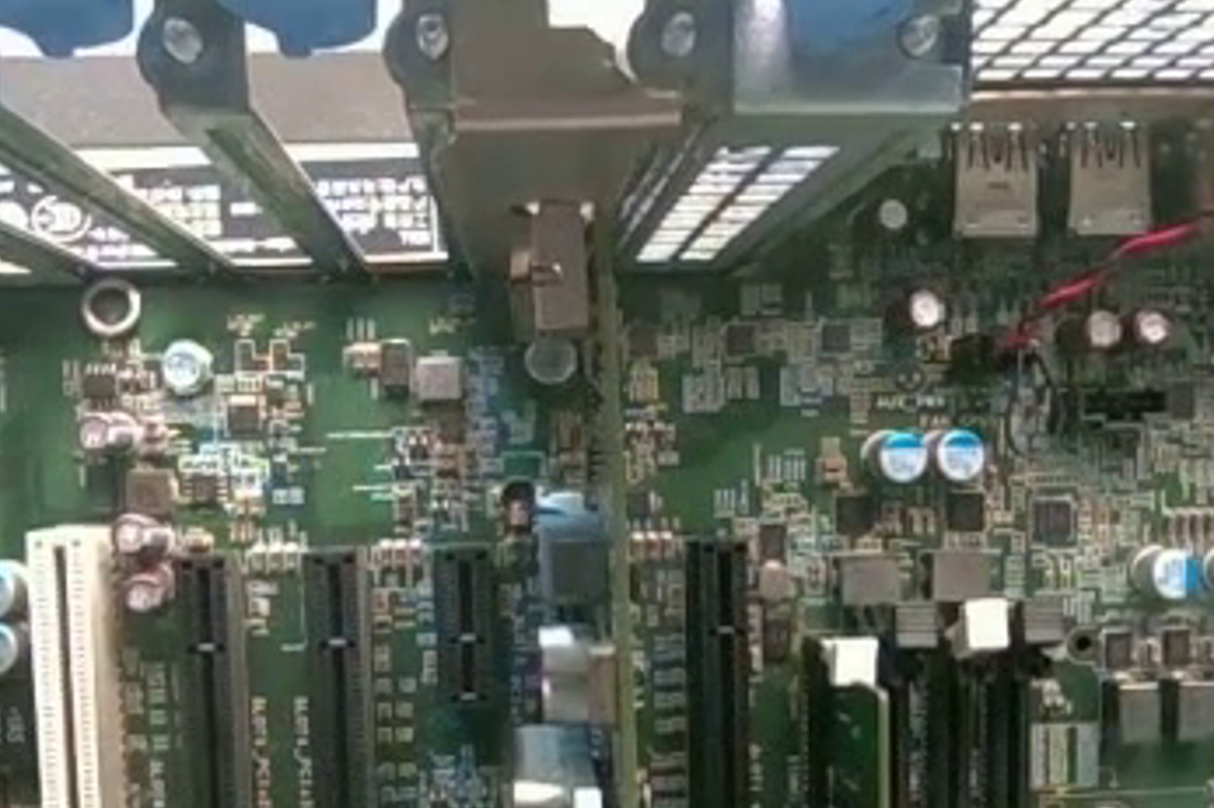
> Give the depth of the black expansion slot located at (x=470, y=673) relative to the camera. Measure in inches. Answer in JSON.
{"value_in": 8.8}
